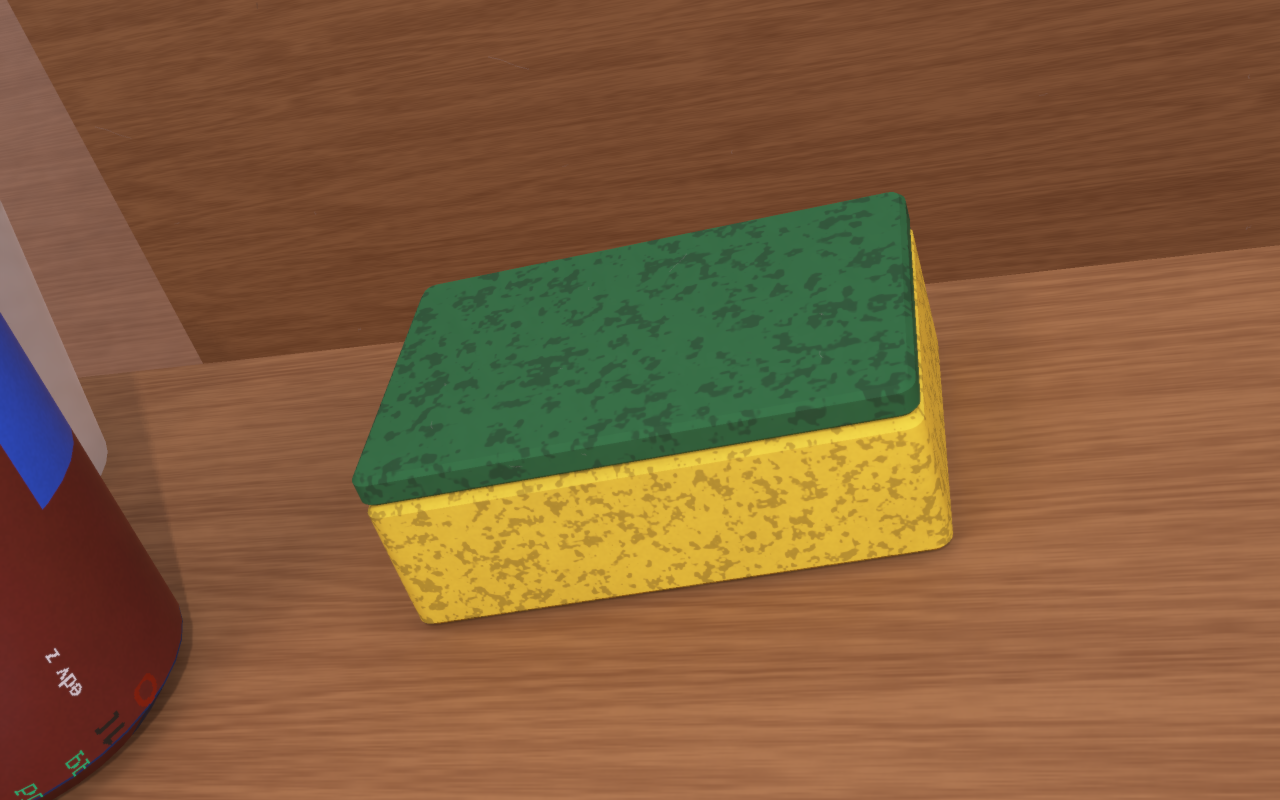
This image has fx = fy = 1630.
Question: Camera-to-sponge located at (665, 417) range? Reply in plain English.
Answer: The sponge located at (665, 417) is at a depth of 10.1 inches.

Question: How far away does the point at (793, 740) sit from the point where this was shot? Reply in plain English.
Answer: The depth of the point at (793, 740) is 9.5 inches.

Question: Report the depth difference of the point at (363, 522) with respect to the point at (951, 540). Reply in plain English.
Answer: Depth-wise, the point at (363, 522) exceeds the point at (951, 540) by 2.1 inches.

